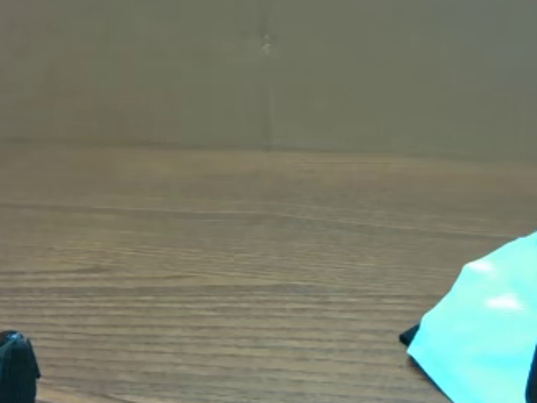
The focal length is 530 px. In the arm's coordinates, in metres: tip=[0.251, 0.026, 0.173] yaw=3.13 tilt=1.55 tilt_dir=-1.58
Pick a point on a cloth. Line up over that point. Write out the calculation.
Cloth: at (521, 298)
Going straight down, the gripper lands: below the picture
Gap right in the picture ≈ 0.163 m
Gap up in the picture ≈ 0.227 m
Picture right, in the arm's axes = (cos(yaw), sin(yaw)) = (cos(3.13), sin(3.13)) = (-1.000, 0.012)
Picture up, in the arm's axes = (-sin(yaw), cos(yaw)) = (-0.012, -1.000)
Move = gap right × picture right + gap up × picture up = 0.163 × (-1.000, 0.012) + 0.227 × (-0.012, -1.000) = (-0.166, -0.225) m
New position = tip + move = (0.251, 0.026) + (-0.166, -0.225) = (0.085, -0.199) m
Length of the move = √((-0.166)² + (-0.225)²) = 0.280 m
Lined up before moving (within 0.02 m)? 0.280 ≥ 0.02, so no
